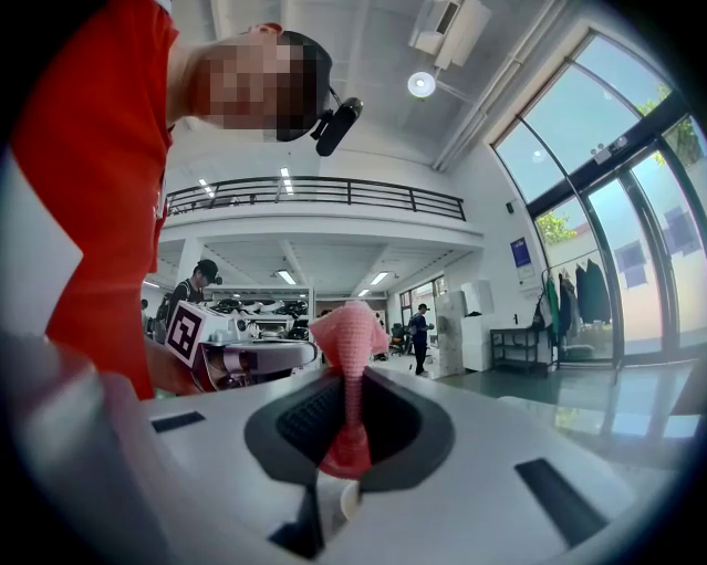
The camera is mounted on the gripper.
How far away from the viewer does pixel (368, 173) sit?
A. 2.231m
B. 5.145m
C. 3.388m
C
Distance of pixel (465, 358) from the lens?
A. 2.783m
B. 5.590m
A
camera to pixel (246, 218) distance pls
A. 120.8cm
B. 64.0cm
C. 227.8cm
C
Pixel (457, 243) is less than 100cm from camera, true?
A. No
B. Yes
A
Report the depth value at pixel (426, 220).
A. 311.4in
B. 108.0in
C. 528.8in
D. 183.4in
B
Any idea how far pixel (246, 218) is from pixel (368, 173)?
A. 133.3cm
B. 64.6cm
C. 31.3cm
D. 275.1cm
D
